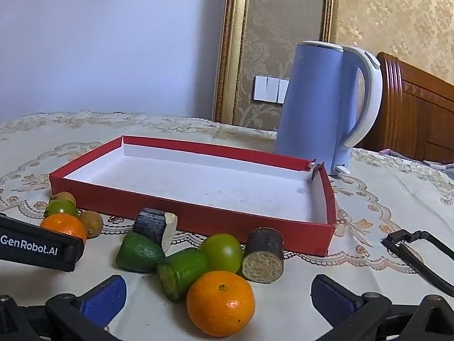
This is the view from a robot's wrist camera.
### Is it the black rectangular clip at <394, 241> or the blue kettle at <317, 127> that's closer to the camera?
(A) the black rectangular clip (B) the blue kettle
(A) the black rectangular clip

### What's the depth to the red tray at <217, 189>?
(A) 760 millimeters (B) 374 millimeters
(B) 374 millimeters

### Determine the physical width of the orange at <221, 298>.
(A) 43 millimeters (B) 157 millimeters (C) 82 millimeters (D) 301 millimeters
(A) 43 millimeters

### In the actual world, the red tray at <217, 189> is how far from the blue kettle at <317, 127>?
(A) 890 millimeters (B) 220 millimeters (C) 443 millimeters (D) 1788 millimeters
(B) 220 millimeters

